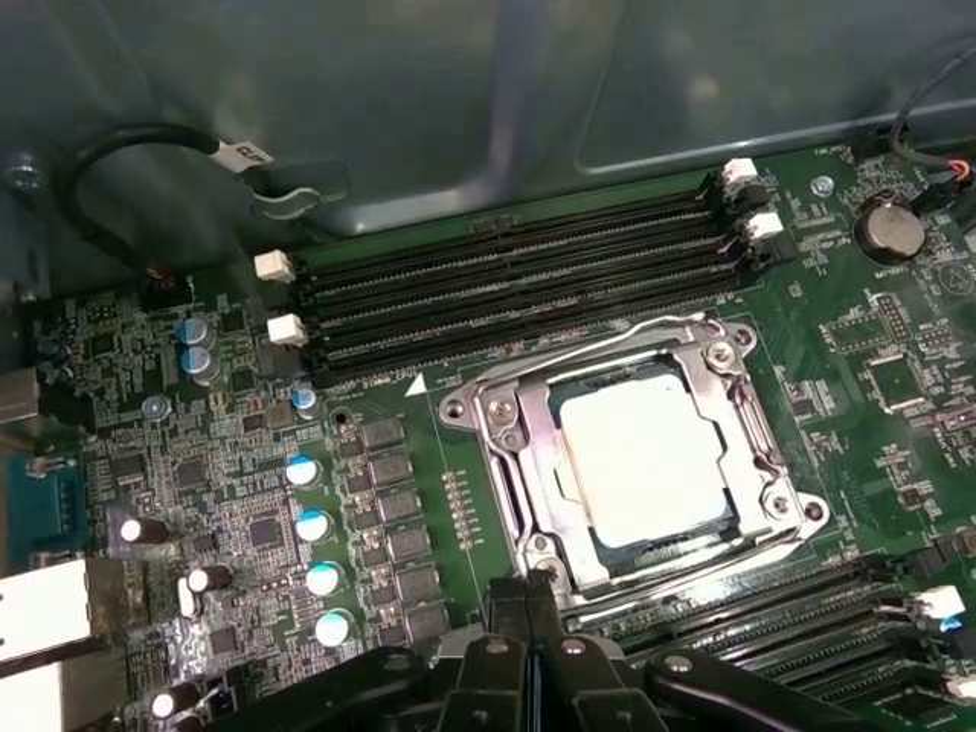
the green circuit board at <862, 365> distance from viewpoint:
0.193 m
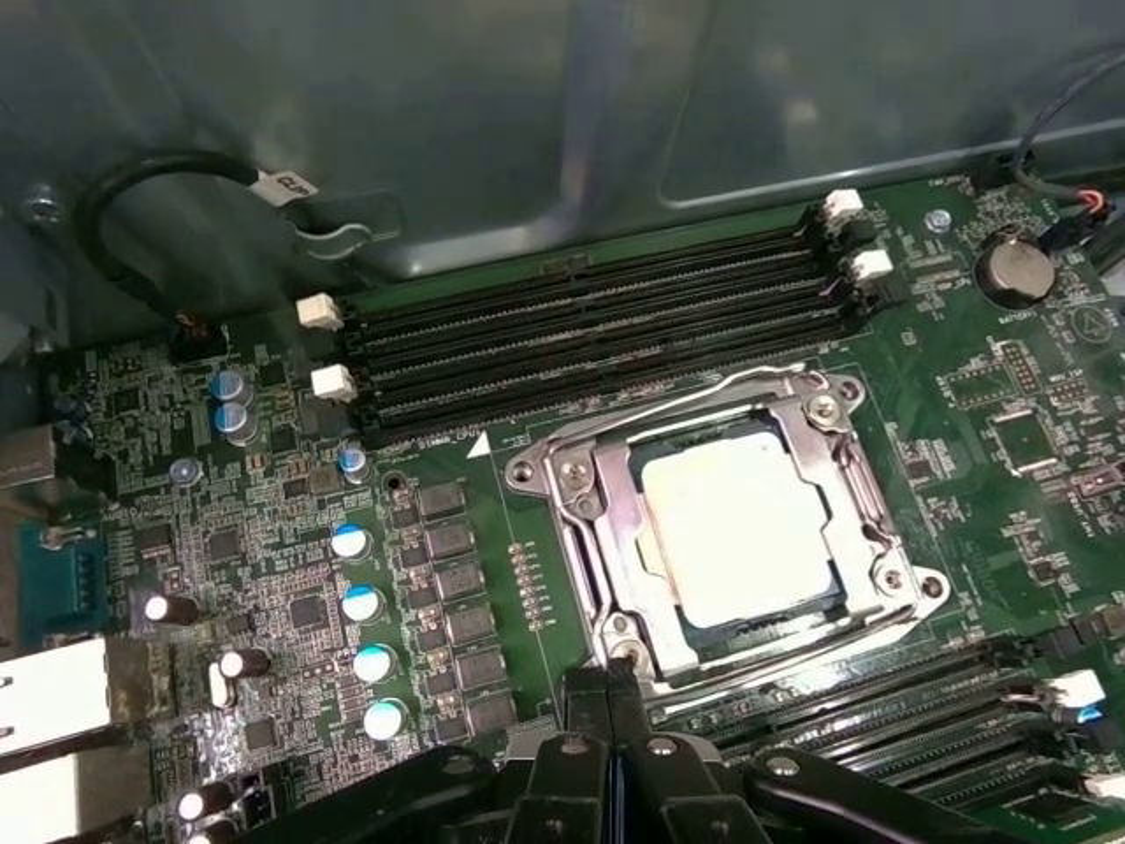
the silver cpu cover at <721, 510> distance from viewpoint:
0.174 m
